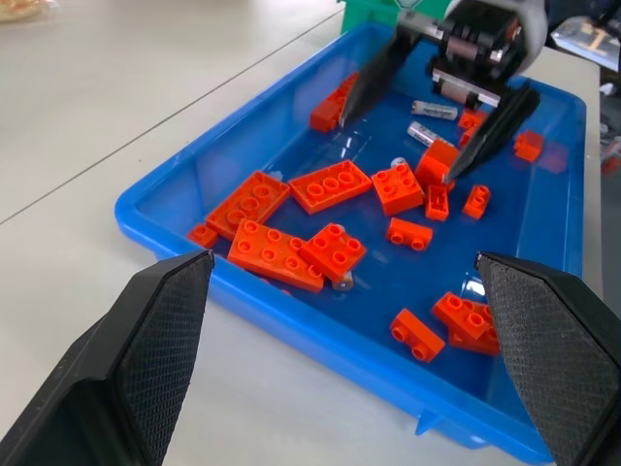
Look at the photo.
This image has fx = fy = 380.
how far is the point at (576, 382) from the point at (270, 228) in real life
20.6 centimetres
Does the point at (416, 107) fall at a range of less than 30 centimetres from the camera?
Nope
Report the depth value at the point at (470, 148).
25.2 centimetres
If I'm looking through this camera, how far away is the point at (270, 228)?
25.5 centimetres
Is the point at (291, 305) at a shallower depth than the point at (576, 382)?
Nope
